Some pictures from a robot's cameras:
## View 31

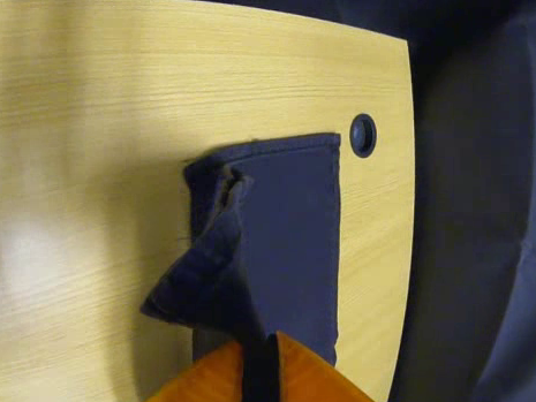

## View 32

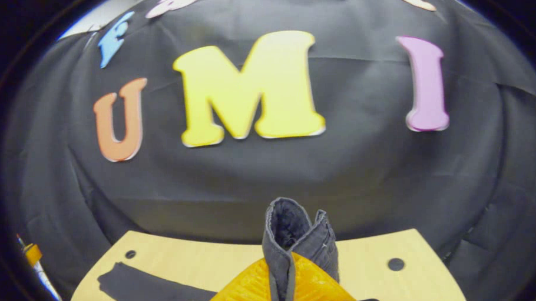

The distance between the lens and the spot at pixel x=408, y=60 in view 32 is 13.6 in.
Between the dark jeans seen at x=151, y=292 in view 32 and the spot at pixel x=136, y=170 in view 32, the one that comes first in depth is the dark jeans seen at x=151, y=292 in view 32.
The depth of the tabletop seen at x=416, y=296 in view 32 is 7.6 in.
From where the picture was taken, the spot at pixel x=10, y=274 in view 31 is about 7.4 in away.
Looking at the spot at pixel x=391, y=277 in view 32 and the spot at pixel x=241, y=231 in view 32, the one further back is the spot at pixel x=241, y=231 in view 32.
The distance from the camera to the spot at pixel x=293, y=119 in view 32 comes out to 16.8 in.
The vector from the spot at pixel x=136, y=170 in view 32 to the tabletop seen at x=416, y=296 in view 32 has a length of 35.5 in.
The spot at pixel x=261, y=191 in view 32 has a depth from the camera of 18.5 in.
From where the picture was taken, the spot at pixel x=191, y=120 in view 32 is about 18.6 in away.
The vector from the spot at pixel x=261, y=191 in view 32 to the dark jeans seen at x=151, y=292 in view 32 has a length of 18.0 in.
